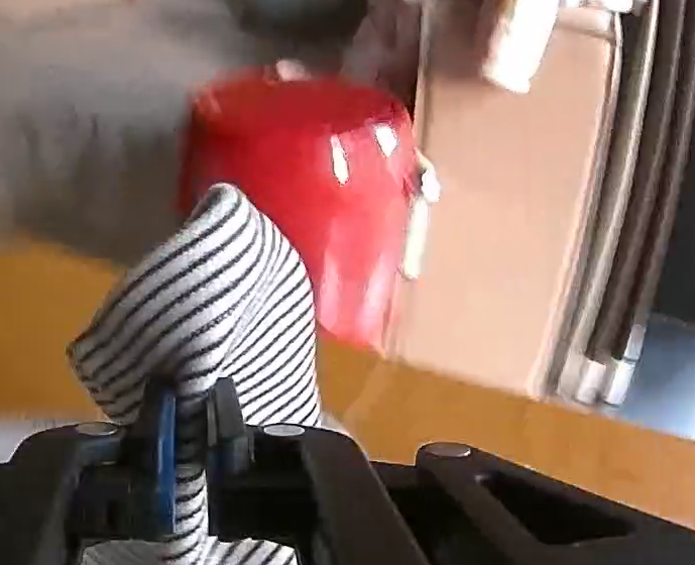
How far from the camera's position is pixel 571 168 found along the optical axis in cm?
86.8

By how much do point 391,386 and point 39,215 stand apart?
3.101ft

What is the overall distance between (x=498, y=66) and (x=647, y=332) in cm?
87.6

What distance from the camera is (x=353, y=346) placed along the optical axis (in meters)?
0.430

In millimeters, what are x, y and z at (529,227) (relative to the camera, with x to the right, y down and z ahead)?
(228, -64, 914)

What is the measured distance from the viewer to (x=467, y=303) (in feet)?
3.199

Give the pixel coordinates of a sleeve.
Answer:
(210, 310)

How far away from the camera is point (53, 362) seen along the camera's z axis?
0.384 meters

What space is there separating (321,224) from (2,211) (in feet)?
2.440

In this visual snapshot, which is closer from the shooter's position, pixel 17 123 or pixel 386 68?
pixel 386 68

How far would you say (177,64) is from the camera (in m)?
1.190

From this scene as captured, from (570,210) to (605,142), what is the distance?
10.6 centimetres

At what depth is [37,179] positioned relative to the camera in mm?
1137

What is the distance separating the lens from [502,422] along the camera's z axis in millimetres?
385

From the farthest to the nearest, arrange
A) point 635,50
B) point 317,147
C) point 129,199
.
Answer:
point 129,199 > point 635,50 > point 317,147

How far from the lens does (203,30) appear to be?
55.79 inches

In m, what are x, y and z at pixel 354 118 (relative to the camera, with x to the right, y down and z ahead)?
(0.009, -0.161, 0.733)

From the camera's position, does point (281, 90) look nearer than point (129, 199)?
Yes
